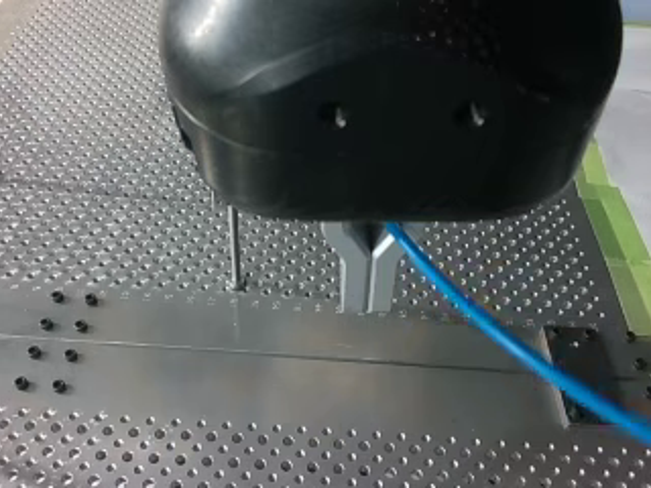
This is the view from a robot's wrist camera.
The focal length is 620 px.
[request] Which is nearer in depth, the surface at (332, 399) or the surface at (57, 125)?
[reply] the surface at (332, 399)
[request] Give the 3D distance separating the surface at (332, 399) and the surface at (137, 375).
[reply] approx. 0.165 metres
[request] Is the surface at (206, 452) less than 0.3 metres out from the lens?
[reply] no
[request] Measure the surface at (206, 452) to the surface at (336, 303), straight line.
[reply] approx. 0.183 metres
[request] Could you estimate how far the surface at (137, 375) is from the camera?
[reply] approx. 0.515 metres
[request] Is the surface at (123, 389) more distant from the camera than 0.87 metres?
[reply] no
[request] Please compute the straight-line distance between the surface at (57, 125) and the surface at (438, 423).
[reply] approx. 0.553 metres
